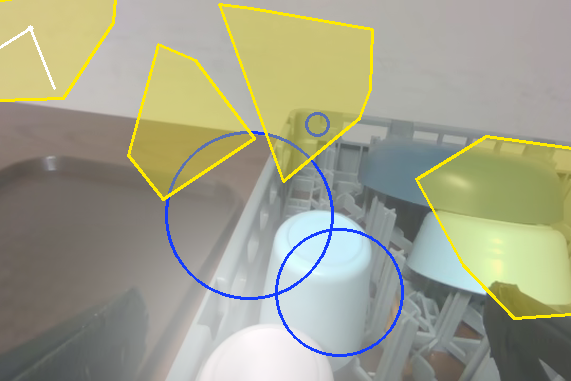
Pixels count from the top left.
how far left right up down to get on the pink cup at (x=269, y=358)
left 0.6 inches, down 2.0 inches
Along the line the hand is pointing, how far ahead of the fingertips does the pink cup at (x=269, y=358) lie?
1.1 inches
